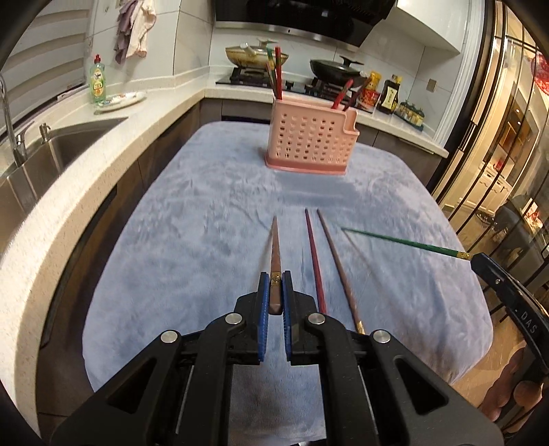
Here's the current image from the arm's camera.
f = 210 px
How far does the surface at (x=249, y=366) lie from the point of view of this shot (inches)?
From the viewpoint of this photo, the surface at (x=249, y=366) is 6.9 in away.
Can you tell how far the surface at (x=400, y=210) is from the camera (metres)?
The surface at (x=400, y=210) has a depth from the camera of 0.402 m.
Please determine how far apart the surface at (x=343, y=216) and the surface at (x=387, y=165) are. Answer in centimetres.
The direct distance between the surface at (x=343, y=216) and the surface at (x=387, y=165) works out to 34.4 cm.
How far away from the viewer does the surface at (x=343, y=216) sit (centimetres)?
In this image, the depth of the surface at (x=343, y=216) is roughly 35.7 cm.
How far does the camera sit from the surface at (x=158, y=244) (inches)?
The surface at (x=158, y=244) has a depth from the camera of 10.1 in.
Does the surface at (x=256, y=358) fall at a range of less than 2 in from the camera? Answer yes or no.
No
